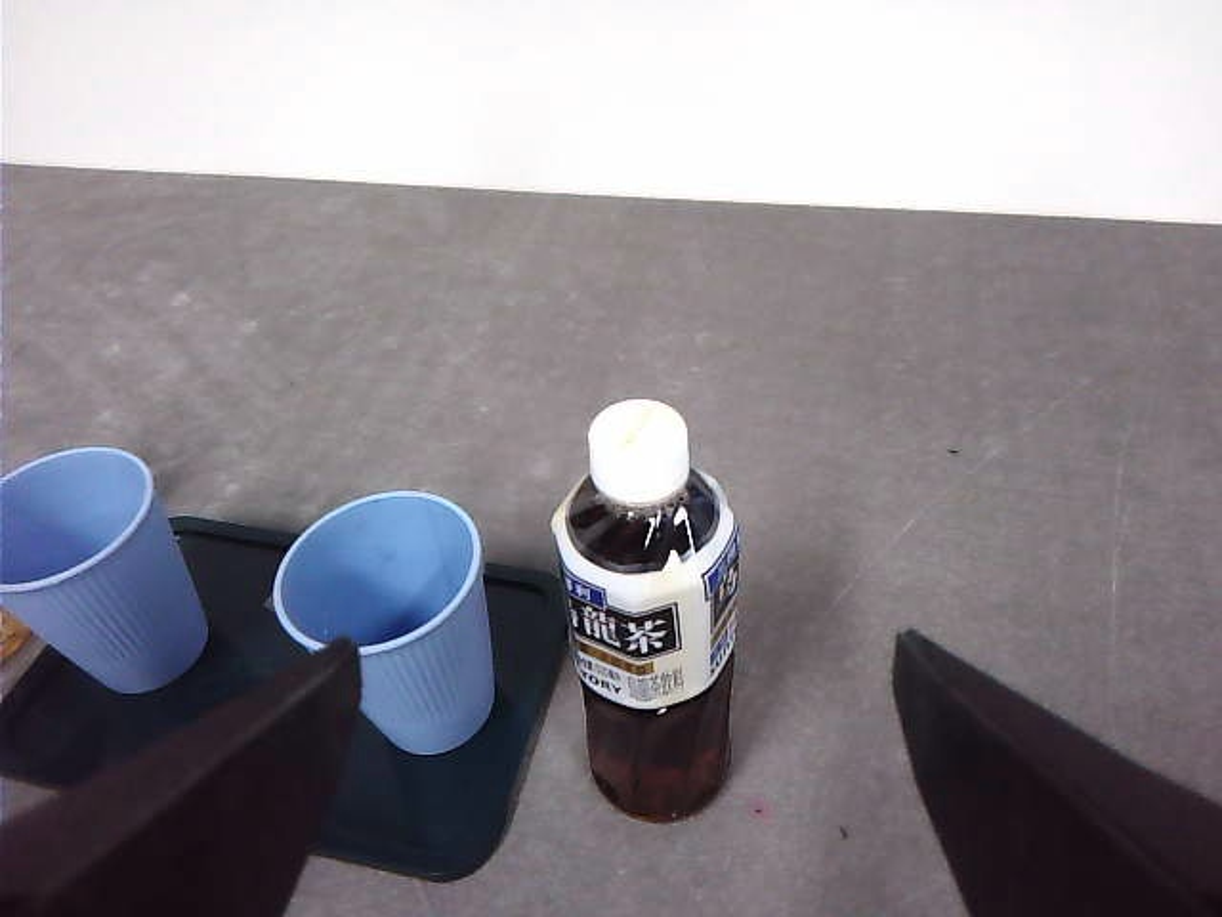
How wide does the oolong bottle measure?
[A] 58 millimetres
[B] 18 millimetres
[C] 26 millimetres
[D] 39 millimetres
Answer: [A] 58 millimetres
